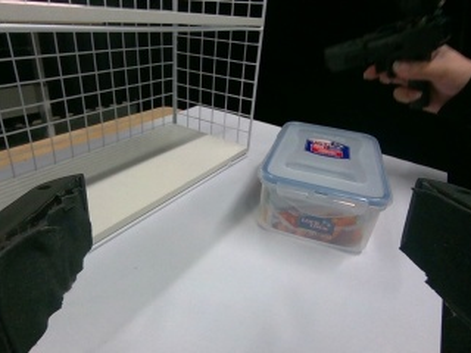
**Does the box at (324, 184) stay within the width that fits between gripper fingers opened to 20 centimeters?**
Yes.

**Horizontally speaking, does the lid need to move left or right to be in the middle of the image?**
left

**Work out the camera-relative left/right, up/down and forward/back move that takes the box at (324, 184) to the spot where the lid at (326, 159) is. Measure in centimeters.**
right by 1.8, up by 2.6 and forward by 4.8

